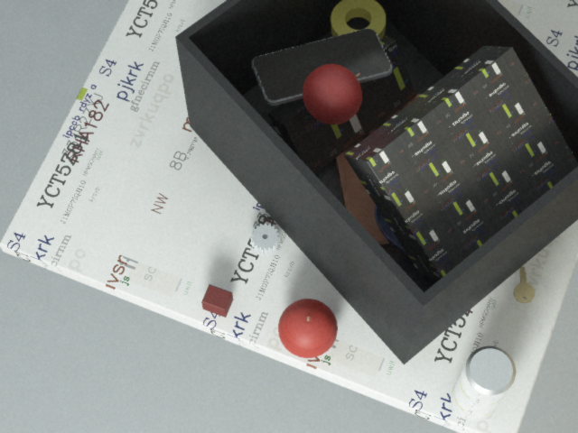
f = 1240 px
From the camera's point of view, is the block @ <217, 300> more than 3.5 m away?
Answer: nope
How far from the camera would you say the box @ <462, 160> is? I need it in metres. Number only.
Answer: 1.32
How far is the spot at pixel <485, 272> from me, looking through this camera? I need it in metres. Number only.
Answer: 1.34
